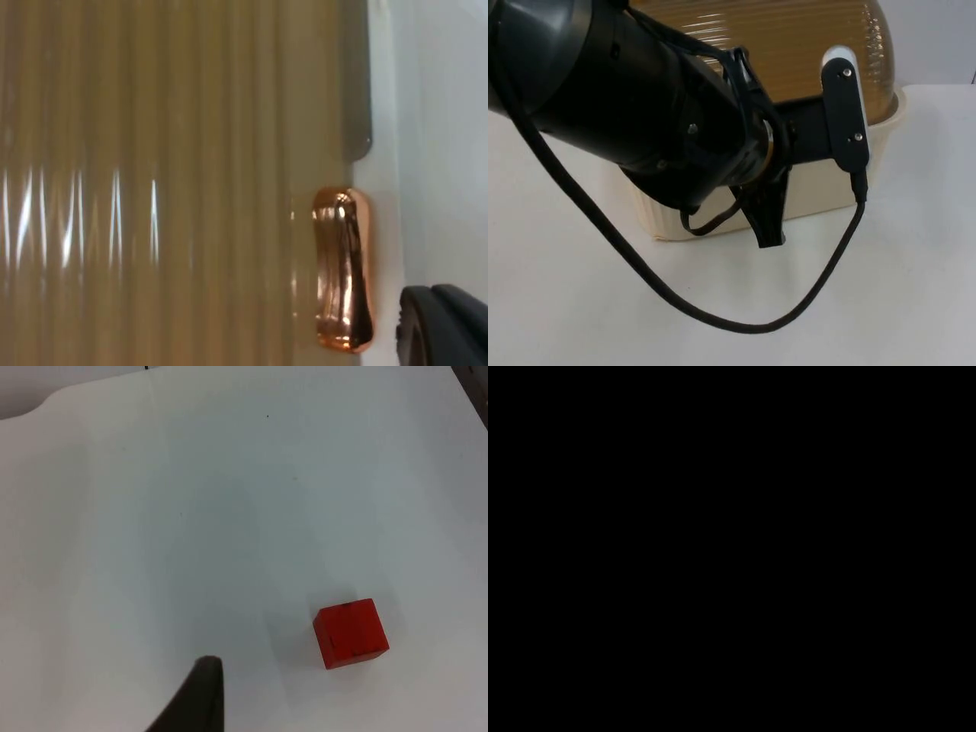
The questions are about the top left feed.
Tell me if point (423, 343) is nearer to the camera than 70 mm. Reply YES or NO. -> NO
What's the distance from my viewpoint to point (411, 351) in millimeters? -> 108
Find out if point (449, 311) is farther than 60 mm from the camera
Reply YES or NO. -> YES
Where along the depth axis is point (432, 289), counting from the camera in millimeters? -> 115
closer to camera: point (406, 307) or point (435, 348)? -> point (435, 348)
